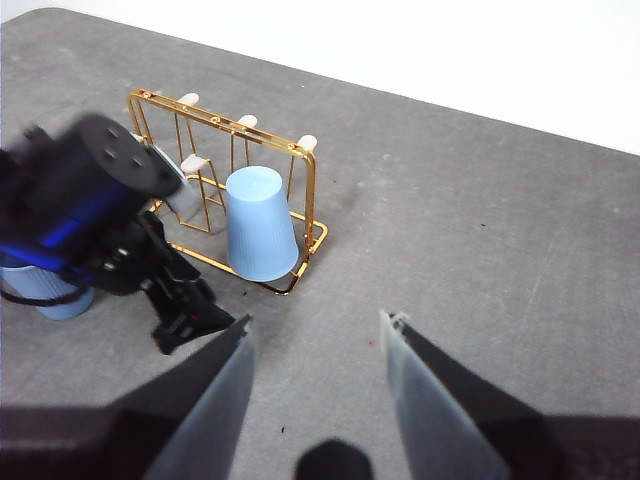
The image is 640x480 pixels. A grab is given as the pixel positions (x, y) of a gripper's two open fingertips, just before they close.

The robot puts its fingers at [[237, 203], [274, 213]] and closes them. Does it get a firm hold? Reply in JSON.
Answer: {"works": false, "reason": "too_narrow"}

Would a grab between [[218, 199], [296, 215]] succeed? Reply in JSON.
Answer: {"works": true}

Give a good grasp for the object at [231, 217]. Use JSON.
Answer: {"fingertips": [[216, 214], [298, 211]]}

